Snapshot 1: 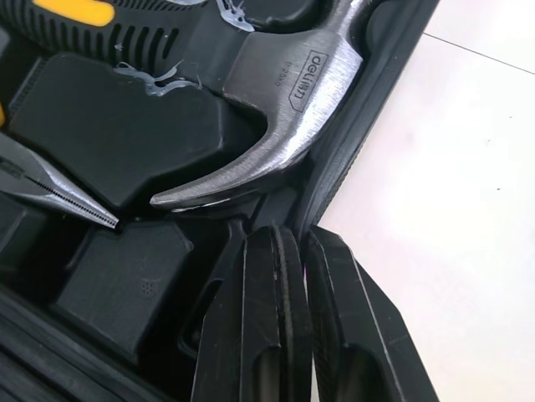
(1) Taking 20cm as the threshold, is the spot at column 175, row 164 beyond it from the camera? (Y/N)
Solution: N
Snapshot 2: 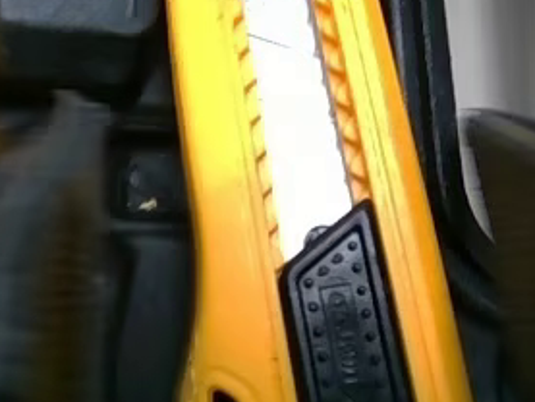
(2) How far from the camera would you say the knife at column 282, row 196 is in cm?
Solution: About 10.4cm from the camera.
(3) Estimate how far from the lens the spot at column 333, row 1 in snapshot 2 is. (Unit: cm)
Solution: I'd say 10.6cm.
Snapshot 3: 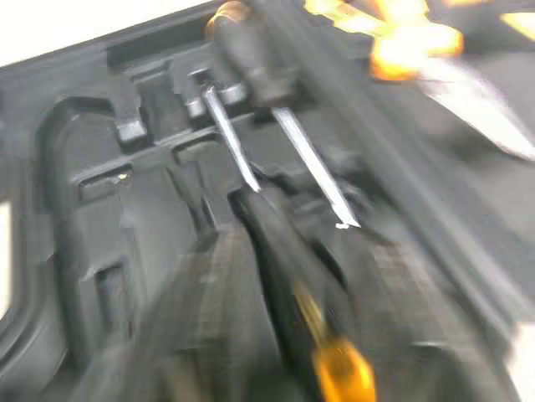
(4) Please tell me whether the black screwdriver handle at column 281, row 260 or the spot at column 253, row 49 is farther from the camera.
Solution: The spot at column 253, row 49, by depth.
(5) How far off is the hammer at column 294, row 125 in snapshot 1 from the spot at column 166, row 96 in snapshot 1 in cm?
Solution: About 4.4cm, straight-line.
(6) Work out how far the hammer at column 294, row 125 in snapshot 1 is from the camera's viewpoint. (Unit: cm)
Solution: Maybe 9.5cm.
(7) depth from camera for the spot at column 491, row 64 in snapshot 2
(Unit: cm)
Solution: 12.7cm or so.
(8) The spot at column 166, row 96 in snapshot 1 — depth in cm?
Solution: That's 10.8cm.
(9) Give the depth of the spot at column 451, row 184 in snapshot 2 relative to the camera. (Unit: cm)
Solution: That's 11.4cm.
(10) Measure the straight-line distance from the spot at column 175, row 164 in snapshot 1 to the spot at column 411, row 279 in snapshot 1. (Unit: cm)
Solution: It comes to 8.4cm.
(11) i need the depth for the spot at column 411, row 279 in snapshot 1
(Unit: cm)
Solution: 10.6cm.
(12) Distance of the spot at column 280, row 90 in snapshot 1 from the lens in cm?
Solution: Depth: 9.9cm.
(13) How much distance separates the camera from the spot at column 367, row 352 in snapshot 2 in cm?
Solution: Approximately 9.7cm.
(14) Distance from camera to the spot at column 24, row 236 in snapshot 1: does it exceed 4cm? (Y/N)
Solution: Y
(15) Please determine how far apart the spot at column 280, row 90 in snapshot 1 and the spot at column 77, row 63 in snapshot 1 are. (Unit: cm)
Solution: Approximately 7.6cm.
